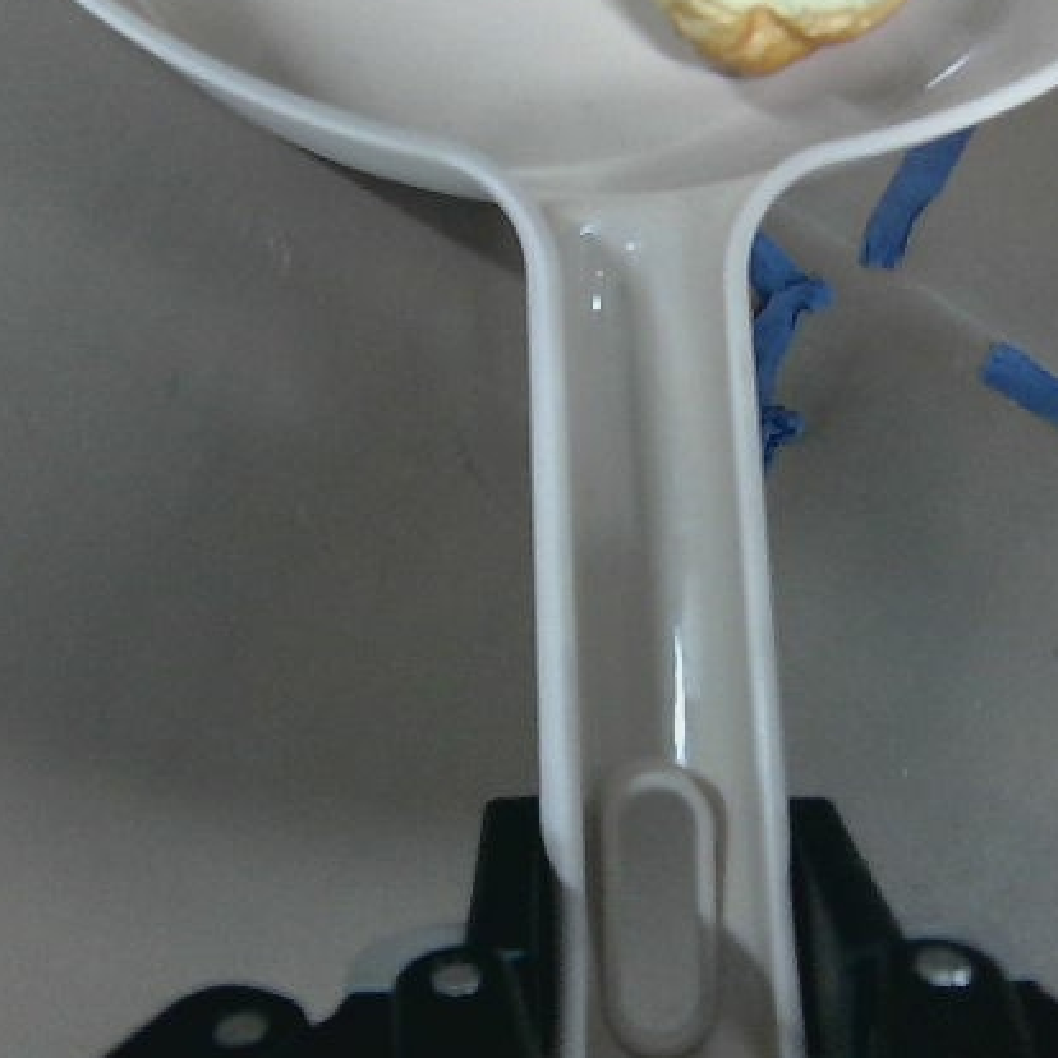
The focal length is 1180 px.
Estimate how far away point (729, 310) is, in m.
0.156
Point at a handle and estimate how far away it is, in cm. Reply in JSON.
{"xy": [665, 790], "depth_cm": 13.9}
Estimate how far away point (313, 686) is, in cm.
22.2
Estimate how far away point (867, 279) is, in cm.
23.7
